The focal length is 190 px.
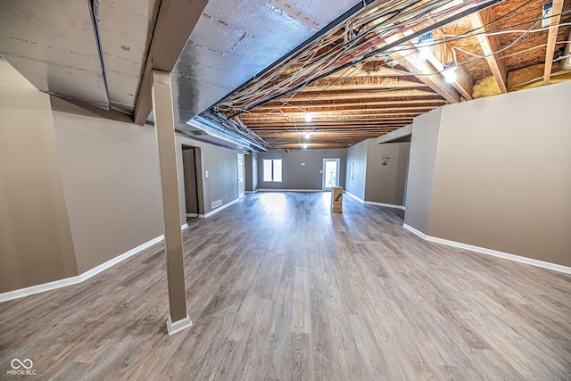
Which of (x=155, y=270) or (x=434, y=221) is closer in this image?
(x=155, y=270)

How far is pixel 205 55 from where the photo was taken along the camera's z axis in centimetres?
131

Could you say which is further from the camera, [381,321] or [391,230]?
[391,230]

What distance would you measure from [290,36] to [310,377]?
2.15 m

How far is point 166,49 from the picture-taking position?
110 cm

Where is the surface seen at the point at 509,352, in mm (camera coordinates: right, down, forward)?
(1609, 1164, 1349)

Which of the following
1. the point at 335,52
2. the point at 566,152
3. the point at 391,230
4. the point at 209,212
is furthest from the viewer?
the point at 209,212

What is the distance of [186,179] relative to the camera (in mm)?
4832

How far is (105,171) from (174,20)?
2.42 m

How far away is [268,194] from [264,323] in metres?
6.95

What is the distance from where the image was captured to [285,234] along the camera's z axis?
3.73 m

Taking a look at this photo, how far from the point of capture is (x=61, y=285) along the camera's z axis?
6.75ft

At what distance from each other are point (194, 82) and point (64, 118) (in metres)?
1.56

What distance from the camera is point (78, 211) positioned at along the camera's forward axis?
7.04 feet

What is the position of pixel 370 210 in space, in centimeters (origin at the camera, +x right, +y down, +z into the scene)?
(260, 60, 575)

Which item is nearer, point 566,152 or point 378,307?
point 378,307

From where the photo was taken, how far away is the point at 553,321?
1607mm

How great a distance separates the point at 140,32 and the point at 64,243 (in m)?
2.41

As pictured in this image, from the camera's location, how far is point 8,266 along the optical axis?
1.83 meters

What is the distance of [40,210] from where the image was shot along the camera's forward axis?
192cm

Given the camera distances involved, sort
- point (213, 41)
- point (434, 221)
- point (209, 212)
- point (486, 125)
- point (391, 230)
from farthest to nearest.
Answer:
1. point (209, 212)
2. point (391, 230)
3. point (434, 221)
4. point (486, 125)
5. point (213, 41)

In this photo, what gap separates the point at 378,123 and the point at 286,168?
5.56 m

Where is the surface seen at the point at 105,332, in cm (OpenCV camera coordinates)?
(-145, 114, 152)
